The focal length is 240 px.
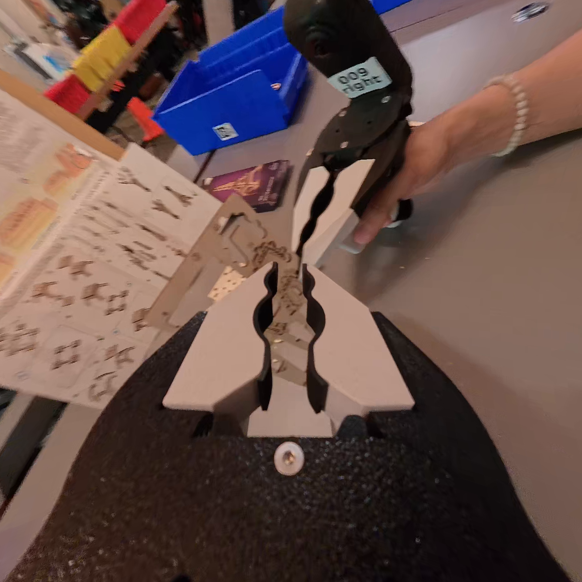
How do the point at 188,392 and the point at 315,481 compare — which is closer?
the point at 315,481

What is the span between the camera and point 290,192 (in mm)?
382

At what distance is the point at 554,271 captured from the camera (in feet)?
0.659

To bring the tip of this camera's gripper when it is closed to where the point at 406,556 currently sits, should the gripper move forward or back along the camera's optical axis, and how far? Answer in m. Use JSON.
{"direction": "back", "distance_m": 0.114}

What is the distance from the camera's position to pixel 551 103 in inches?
8.33

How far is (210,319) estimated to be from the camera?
9.3 cm

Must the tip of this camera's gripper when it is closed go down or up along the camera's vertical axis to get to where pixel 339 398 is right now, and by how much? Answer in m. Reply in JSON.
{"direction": "down", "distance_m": 0.044}

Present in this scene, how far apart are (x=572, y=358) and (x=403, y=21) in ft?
2.035

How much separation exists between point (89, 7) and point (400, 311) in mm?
2664

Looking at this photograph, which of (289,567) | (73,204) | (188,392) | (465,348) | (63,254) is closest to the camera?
(289,567)

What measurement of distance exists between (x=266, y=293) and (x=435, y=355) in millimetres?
180

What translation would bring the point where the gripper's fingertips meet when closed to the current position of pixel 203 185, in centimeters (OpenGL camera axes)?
(-16.8, 18.8, -31.7)

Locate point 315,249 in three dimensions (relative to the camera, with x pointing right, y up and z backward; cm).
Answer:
(1.8, 3.1, -18.3)

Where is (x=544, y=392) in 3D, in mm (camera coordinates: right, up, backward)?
(181, -72, -174)

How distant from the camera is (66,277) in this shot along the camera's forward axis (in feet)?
1.033

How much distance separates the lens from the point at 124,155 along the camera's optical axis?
350 millimetres

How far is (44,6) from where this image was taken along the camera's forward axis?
4168 millimetres

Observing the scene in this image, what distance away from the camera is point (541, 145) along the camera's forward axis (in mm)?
250

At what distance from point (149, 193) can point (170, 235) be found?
6.7cm

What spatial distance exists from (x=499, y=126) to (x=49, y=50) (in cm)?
232.2

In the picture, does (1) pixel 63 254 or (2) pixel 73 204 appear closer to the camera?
(1) pixel 63 254

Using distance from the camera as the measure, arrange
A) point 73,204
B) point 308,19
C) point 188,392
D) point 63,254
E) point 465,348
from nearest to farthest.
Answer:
point 188,392 → point 308,19 → point 465,348 → point 63,254 → point 73,204

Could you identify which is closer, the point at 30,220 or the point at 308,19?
the point at 308,19

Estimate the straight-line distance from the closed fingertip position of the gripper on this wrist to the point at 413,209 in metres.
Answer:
0.207

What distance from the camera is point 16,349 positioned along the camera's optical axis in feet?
0.891

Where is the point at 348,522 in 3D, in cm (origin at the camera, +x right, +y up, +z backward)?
(1.0, -4.0, -4.2)
